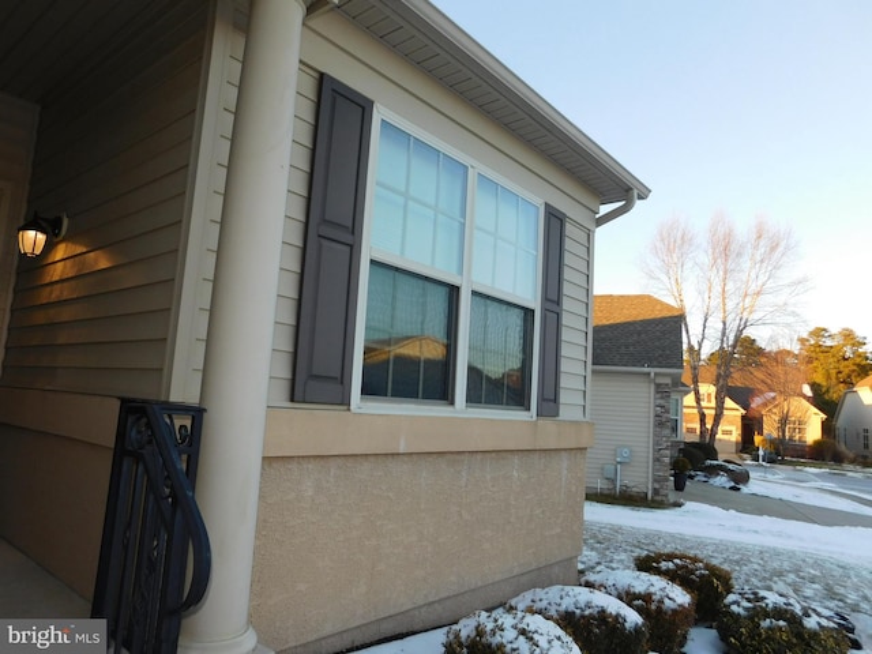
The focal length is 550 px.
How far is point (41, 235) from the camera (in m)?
3.688
